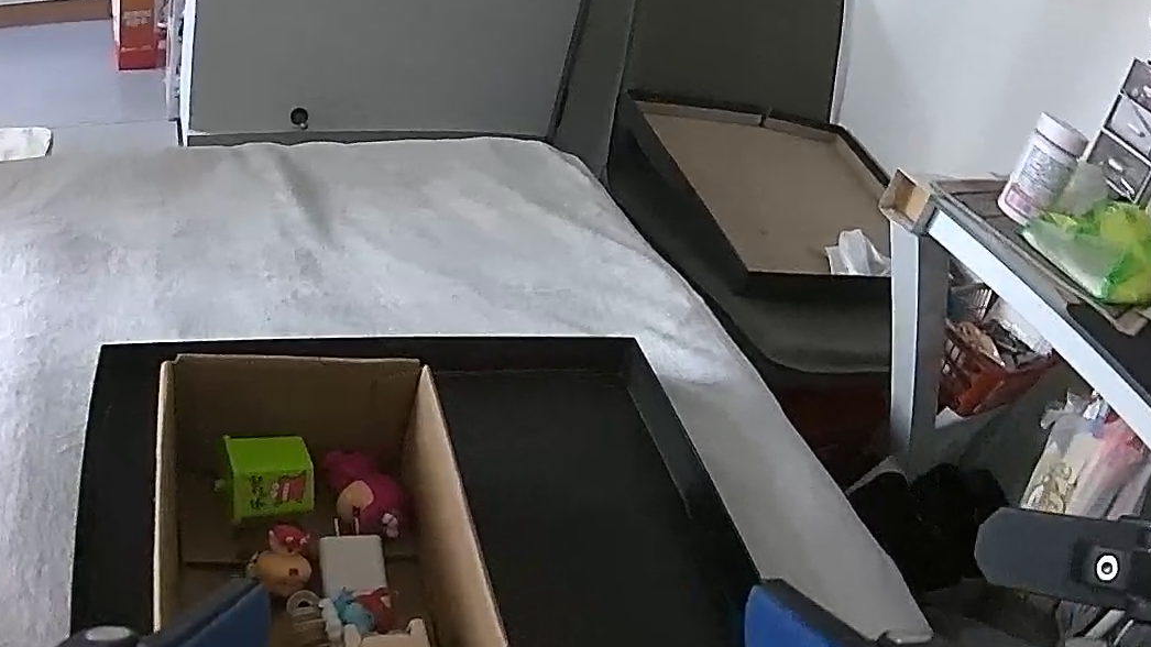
If this picture were rotated 180 degrees, would the white jar seen at (1043, 171) end up to the right or left of the white block seen at (352, 567)?
left
Which vertical rule-of-thirds line is the white block seen at (352, 567) nearer to: right or left?
left
